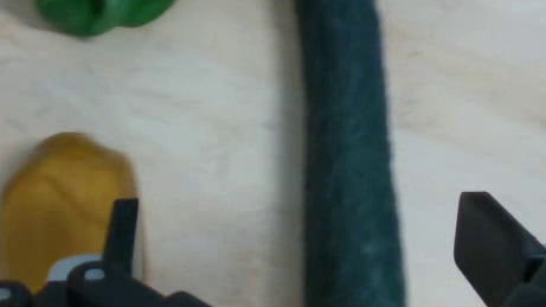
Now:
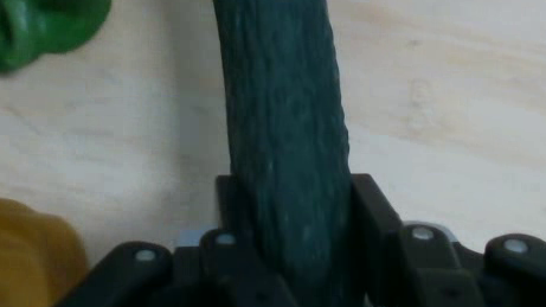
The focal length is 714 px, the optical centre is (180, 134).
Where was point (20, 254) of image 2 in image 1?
[104, 173]
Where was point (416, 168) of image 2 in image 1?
[405, 154]
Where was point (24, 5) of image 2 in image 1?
out of view
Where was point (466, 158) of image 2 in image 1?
[445, 150]
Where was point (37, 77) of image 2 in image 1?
[109, 44]
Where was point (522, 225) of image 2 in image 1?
hidden
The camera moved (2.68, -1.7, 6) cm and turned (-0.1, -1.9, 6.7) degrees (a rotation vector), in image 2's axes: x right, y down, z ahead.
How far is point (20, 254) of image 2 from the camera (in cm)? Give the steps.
Match in image 1: (104, 173)
Lens distortion: small
Without the rotation = (104, 173) rotated by (0.1, 1.9, -6.7) degrees = (133, 179)
Parallax in x = 133 - 20 = 113 px
Pixels from centre = 133 - 180 = -47 px
Depth = (focal length * move right - pixels from centre * move ahead) / parallax = (714 * 2.68 - (-47) * 6) / 113 = (1913.52 - (-282)) / 113 = 2195.52 / 113 = 19.4 cm
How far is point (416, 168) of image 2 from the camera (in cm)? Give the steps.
Match in image 1: (405, 154)
Lens distortion: small
Without the rotation = (405, 154) rotated by (0.1, 1.9, -6.7) degrees = (432, 125)
Parallax in y = 125 - 168 = -43 px
Pixels from centre = 125 - 134 = -9 px
Depth = (focal length * move down - pixels from centre * move ahead) / parallax = (714 * (-1.7) - (-9) * 6) / (-43) = (-1213.8 - (-54)) / (-43) = -1159.8 / (-43) = 27.0 cm
